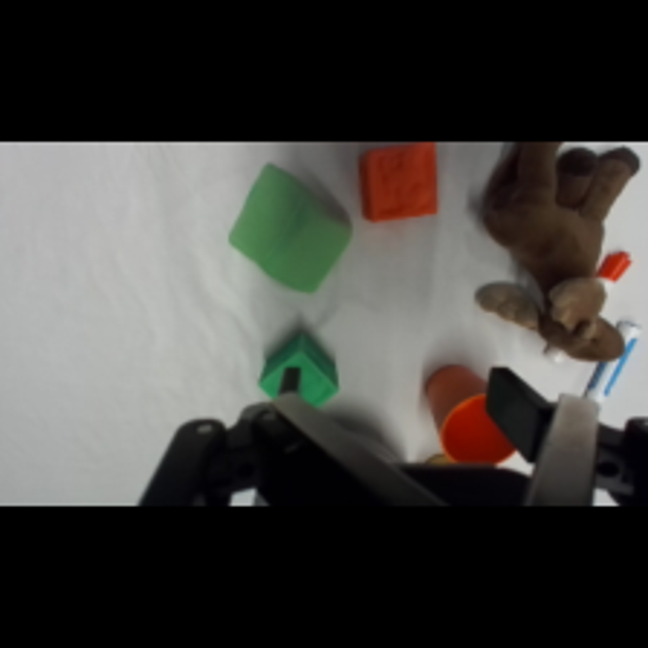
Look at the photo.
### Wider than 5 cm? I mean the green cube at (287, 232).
Yes

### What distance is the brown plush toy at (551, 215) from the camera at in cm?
28.6 cm

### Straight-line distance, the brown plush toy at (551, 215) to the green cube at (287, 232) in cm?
21.7 cm

